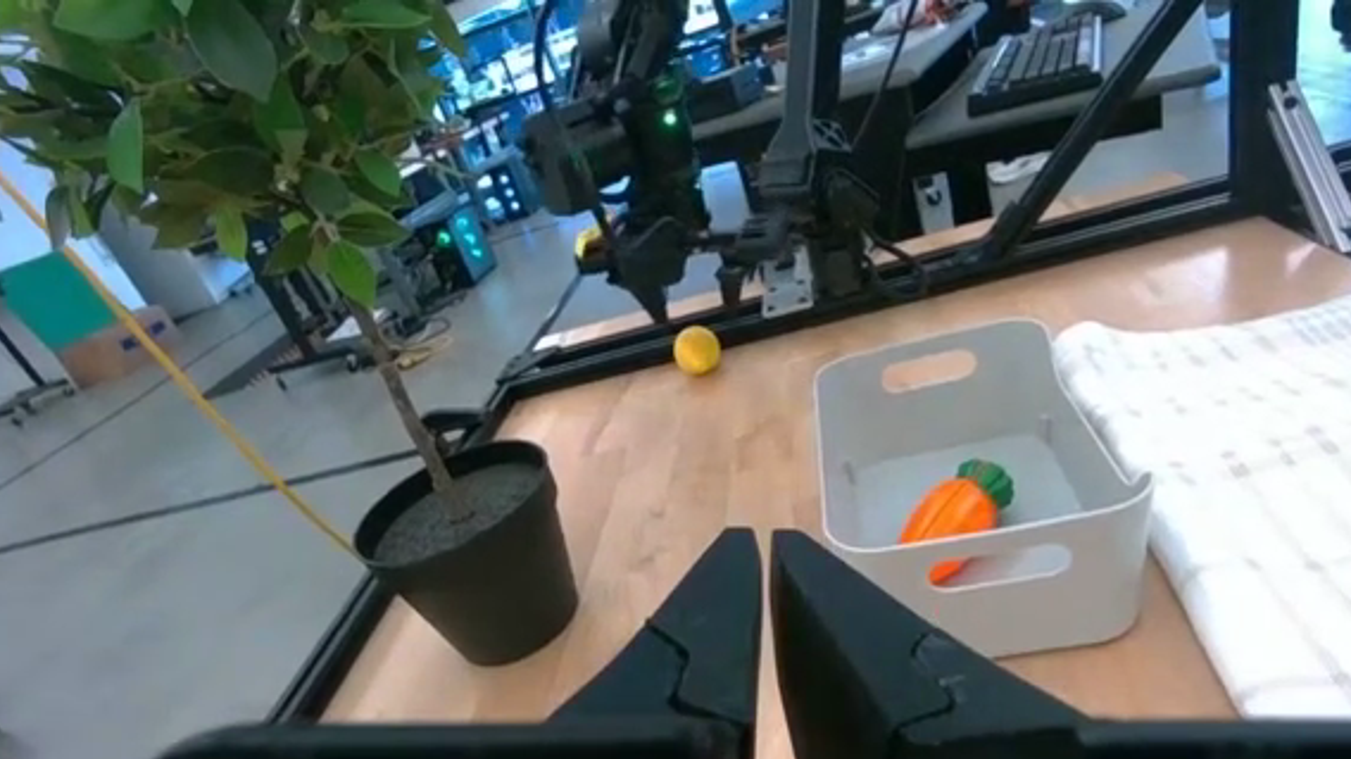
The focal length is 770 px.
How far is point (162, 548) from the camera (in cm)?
293.9
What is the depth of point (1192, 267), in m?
0.62
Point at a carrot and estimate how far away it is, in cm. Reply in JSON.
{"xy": [964, 500], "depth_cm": 40.6}
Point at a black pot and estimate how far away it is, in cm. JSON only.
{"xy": [488, 591], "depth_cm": 42.4}
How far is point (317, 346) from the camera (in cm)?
445.4
